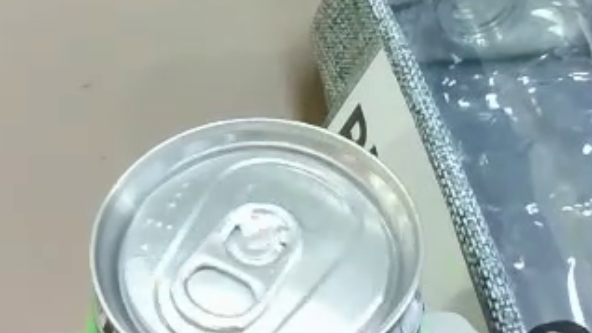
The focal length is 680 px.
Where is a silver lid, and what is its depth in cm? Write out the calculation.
Position in the image: (257, 248)
Endpoints: (92, 253), (419, 253)
Span in the image = 419 - 92 = 327 px
Physical span ~ 5.6 cm
Depth = focal length * physical span / span in the image = 680 * 5.6 / 327 = 11.6 cm
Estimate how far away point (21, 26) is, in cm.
33.5
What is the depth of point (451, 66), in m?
0.299
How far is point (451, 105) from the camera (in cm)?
28.7
